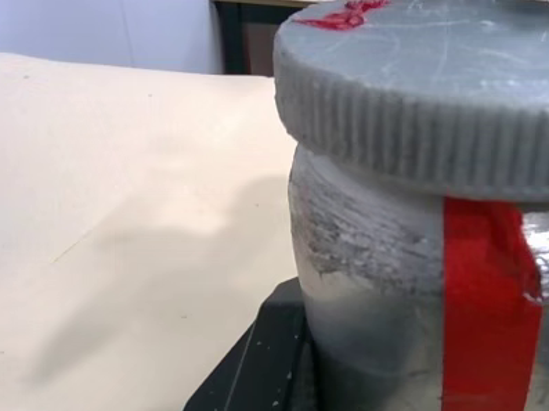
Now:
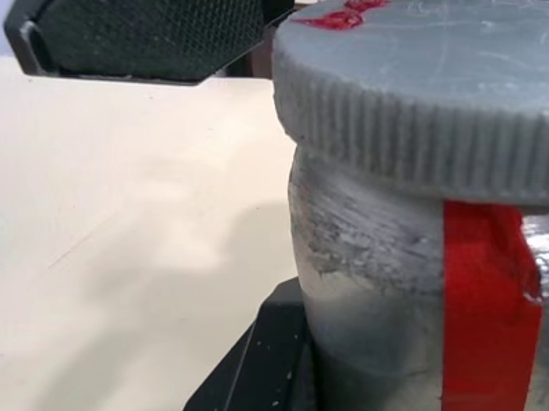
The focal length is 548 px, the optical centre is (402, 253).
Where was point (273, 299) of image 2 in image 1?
on the gripper
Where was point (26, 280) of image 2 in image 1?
[26, 277]
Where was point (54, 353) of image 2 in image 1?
[54, 350]
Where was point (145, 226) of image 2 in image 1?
[145, 223]
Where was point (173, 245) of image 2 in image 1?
[173, 242]
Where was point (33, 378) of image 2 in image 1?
[34, 375]
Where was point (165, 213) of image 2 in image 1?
[165, 210]
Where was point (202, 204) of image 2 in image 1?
[202, 201]
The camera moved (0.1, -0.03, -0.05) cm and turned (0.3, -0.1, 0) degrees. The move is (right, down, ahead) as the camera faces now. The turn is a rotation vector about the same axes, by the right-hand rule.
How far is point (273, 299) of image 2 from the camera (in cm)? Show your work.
Match in image 1: it moves with the camera, so can't triangulate
Depth by eye ≈ 7.7 cm
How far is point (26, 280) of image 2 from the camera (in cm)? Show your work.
Match in image 1: (26, 277)
Lens distortion: too large to triangulate
Depth by eye ≈ 31.6 cm
